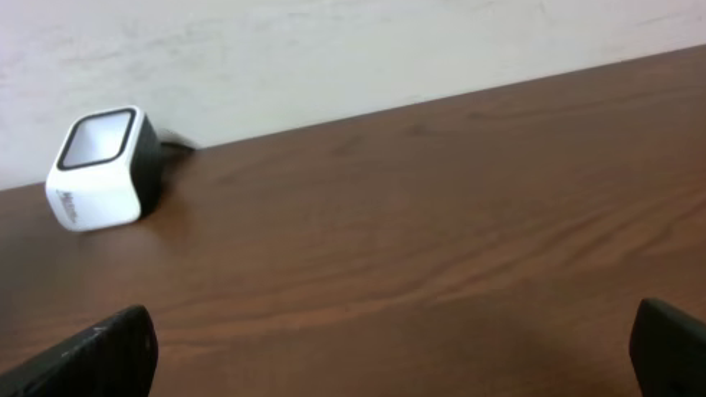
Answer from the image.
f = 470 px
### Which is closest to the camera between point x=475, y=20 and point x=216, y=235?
point x=216, y=235

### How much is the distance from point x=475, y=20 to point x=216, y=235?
15.1 in

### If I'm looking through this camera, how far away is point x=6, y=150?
23.9 in

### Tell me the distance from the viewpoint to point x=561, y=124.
19.2 in

